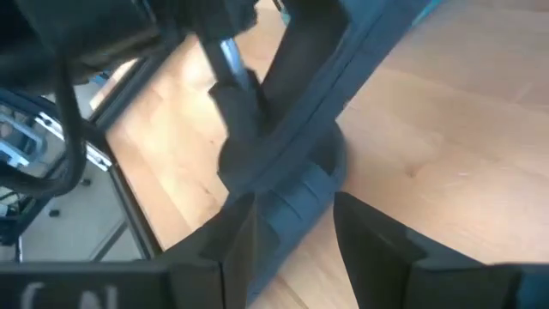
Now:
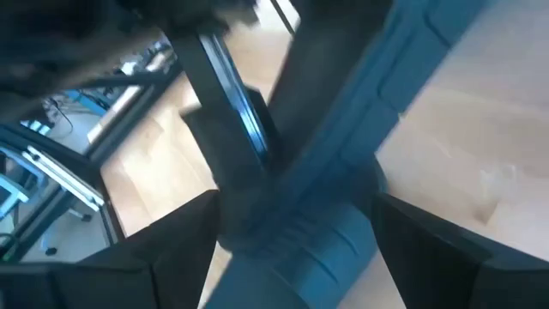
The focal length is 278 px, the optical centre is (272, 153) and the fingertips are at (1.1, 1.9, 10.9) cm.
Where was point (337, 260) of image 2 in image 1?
[302, 202]
